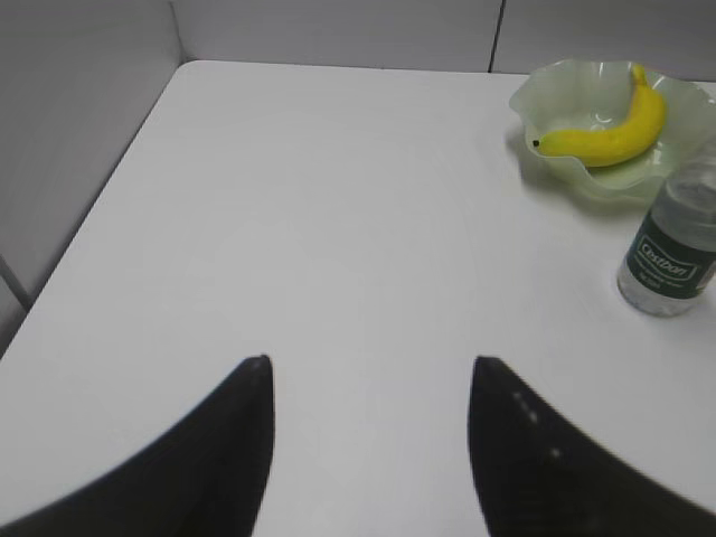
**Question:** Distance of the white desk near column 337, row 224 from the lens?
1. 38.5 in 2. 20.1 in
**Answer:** 2

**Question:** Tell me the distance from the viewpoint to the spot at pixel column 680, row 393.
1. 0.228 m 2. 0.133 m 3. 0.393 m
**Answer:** 3

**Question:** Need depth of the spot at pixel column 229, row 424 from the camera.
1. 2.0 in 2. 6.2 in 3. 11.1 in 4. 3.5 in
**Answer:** 4

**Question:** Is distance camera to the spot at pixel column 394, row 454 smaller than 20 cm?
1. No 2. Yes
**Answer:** 1

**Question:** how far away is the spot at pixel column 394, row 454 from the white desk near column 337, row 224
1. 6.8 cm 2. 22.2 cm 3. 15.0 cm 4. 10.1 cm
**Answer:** 2

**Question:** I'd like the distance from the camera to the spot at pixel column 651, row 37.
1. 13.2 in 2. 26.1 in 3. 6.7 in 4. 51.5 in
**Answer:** 2

